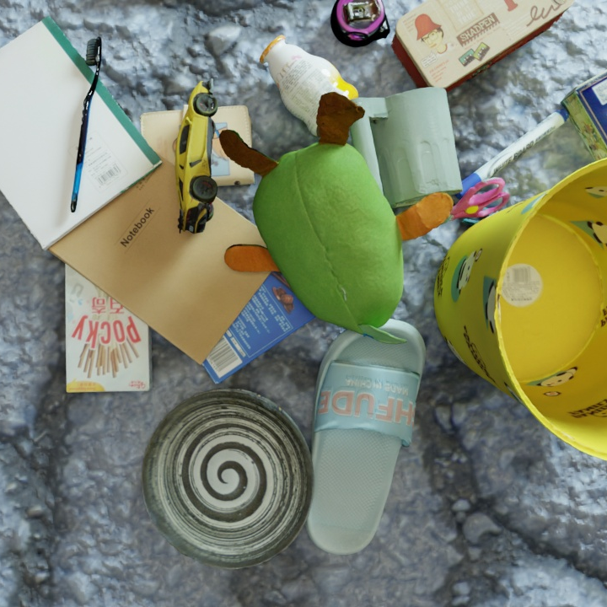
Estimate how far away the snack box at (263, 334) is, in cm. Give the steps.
Opposite edges: (202, 364), (298, 299)
Actual size ≈ 12.0 cm
Size in pixels = √((298 - 202)² + (364 - 299)²) = 116 px
Focal length ≈ 770 px
Distance from the camera = focal length × actual size / size in pixels = 770 × 12.0 / 116 = 79.7 cm
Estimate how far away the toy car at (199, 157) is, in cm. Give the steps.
Opposite edges: (198, 83), (198, 233)
Actual size ≈ 14.7 cm
Size in pixels = 233 - 83 = 150 px
Distance from the camera = focal length × actual size / size in pixels = 770 × 14.7 / 150 = 75.5 cm
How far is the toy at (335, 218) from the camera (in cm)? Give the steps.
Opposite edges: (219, 132), (447, 219)
Actual size ≈ 22.7 cm
Size in pixels = √((447 - 219)² + (219 - 132)²) = 244 px
Distance from the camera = focal length × actual size / size in pixels = 770 × 22.7 / 244 = 71.6 cm
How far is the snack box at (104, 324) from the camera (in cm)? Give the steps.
Opposite edges: (69, 266), (69, 392)
Actual size ≈ 13.1 cm
Size in pixels = 392 - 266 = 126 px
Distance from the camera = focal length × actual size / size in pixels = 770 × 13.1 / 126 = 80.1 cm
